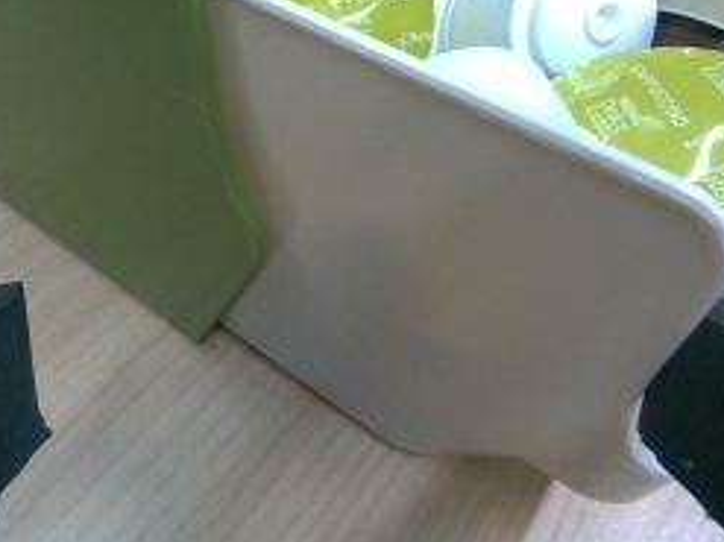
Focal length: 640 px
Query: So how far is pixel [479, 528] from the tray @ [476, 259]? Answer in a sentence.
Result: I'd say 9.6cm.
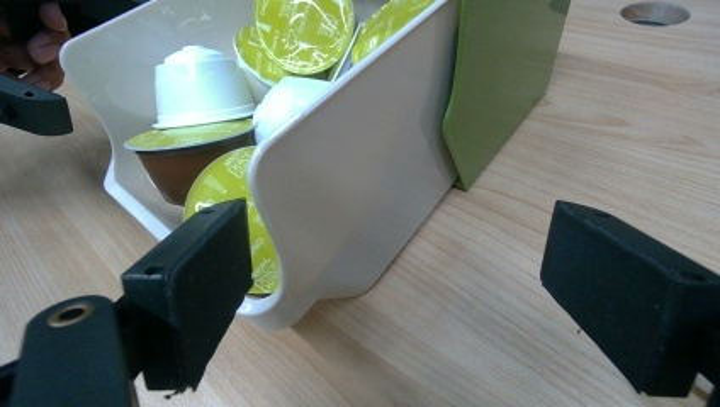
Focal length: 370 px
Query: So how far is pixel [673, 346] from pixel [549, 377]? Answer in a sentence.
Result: I'd say 9.8cm.
